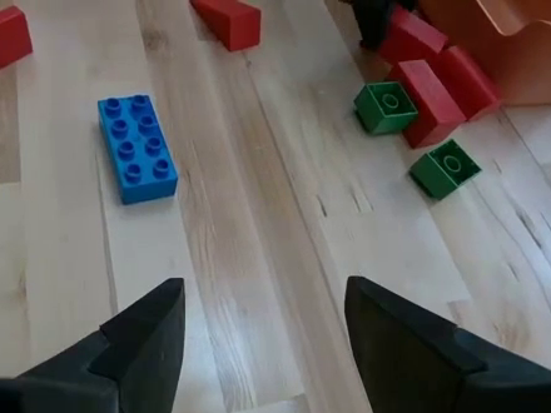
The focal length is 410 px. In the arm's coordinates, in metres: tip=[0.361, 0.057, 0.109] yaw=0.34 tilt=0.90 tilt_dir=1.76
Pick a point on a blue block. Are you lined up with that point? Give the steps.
Blue block: at (147, 175)
Going straight down, the gripper lands at: (205, 373)
Gap right in the picture ~ -0.039 m
Gap up in the picture ~ 0.102 m
Picture right, in the arm's axes = (cos(yaw), sin(yaw)) = (cos(0.34), sin(0.34)) = (0.943, 0.333)
Picture up, in the arm's axes = (-sin(yaw), cos(yaw)) = (-0.333, 0.943)
Move = gap right * picture right + gap up * picture up = -0.039 * (0.943, 0.333) + 0.102 * (-0.333, 0.943) = (-0.071, 0.083) m
Target = tip + move = (0.361, 0.057) + (-0.071, 0.083) = (0.290, 0.140) m
Length of the move = sqrt((-0.071)**2 + 0.083**2) = 0.109 m
Lined up (within 0.02 m)? 0.109 >= 0.02, so no
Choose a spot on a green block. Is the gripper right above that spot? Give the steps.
Green block: at (386, 108)
Going straight down, the gripper lands at: (205, 373)
Gap right in the picture ~ 0.125 m
Gap up in the picture ~ 0.186 m
Picture right, in the arm's axes = (cos(yaw), sin(yaw)) = (cos(0.34), sin(0.34)) = (0.943, 0.333)
Picture up, in the arm's axes = (-sin(yaw), cos(yaw)) = (-0.333, 0.943)
Move = gap right * picture right + gap up * picture up = 0.125 * (0.943, 0.333) + 0.186 * (-0.333, 0.943) = (0.056, 0.217) m
Target = tip + move = (0.361, 0.057) + (0.056, 0.217) = (0.417, 0.274) m
Length of the move = sqrt(0.056**2 + 0.217**2) = 0.224 m
Lined up (within 0.02 m)? 0.224 >= 0.02, so no
